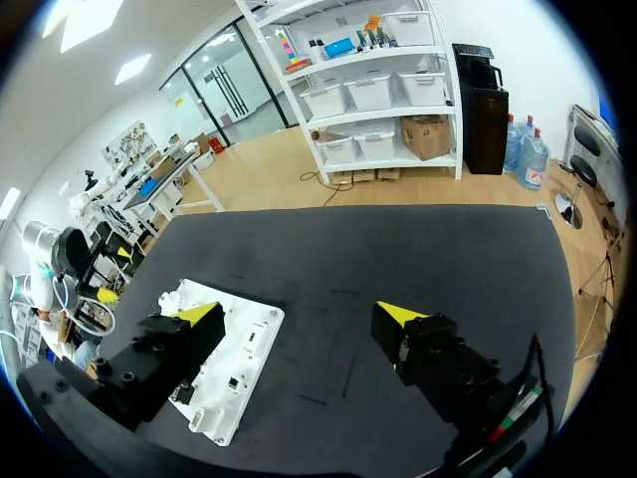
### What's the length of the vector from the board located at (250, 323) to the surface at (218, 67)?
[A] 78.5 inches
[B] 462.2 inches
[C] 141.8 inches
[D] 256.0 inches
C

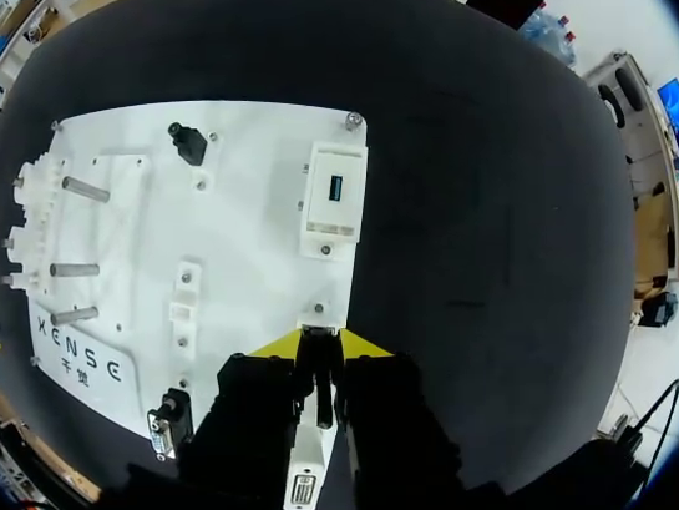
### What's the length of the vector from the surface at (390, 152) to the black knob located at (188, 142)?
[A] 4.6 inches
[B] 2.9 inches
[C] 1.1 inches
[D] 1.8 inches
A

